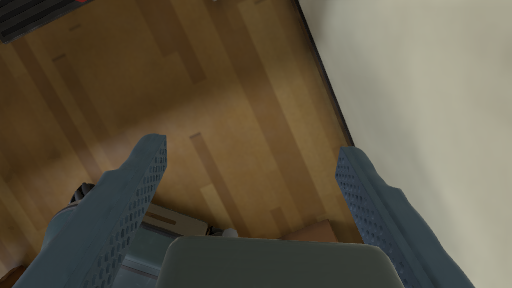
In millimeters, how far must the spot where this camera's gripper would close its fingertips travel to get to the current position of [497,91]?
200

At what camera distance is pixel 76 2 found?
836mm

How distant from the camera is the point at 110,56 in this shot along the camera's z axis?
3.305 feet

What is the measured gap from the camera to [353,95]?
73.6cm

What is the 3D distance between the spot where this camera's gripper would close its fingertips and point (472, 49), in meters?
0.203

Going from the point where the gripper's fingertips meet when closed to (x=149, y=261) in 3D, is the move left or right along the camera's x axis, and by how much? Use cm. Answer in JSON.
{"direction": "left", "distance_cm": 26.4}

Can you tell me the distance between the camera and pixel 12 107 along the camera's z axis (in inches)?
41.17

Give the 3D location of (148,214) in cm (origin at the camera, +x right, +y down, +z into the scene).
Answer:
(-30.2, 19.8, 99.0)

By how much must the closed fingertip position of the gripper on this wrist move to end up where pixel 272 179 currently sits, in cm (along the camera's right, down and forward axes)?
(5.3, 10.4, 92.5)

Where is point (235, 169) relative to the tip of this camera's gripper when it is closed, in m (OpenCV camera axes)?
(-0.062, 0.073, 0.918)

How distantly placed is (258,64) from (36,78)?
25.42 inches

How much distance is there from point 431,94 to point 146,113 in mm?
850

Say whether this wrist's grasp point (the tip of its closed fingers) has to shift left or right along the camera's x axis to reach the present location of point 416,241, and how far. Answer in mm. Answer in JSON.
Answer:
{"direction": "right", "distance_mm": 48}

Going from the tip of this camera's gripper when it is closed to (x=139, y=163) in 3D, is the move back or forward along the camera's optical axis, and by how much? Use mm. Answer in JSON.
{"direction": "back", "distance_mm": 35}

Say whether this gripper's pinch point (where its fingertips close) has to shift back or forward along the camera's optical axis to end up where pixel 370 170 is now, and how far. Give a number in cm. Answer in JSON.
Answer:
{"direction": "back", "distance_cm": 2.4}

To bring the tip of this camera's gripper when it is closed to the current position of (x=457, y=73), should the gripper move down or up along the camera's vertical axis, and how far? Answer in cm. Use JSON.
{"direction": "up", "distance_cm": 6.5}

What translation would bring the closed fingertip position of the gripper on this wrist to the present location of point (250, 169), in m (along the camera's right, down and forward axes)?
(-0.016, 0.073, 0.918)

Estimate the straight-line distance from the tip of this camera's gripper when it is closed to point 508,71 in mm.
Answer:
189

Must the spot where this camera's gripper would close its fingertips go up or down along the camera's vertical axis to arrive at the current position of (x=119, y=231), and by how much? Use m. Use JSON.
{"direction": "down", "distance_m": 0.020}

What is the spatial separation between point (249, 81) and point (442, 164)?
682 millimetres
